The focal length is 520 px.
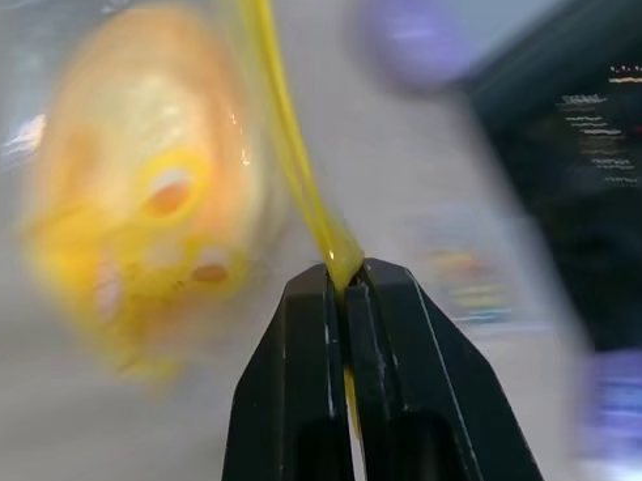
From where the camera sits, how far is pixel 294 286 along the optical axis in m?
0.086

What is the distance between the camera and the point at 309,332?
0.242 ft

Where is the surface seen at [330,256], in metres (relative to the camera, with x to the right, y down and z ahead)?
(0.002, 0.003, 0.093)

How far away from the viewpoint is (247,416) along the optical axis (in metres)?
0.065

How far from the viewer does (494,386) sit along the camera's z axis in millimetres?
67

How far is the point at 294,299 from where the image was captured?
0.267 ft

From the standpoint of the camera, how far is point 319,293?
8.2cm

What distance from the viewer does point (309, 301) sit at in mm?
80

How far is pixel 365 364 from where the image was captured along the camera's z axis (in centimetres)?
7.1

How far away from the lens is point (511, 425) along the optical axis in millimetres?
64
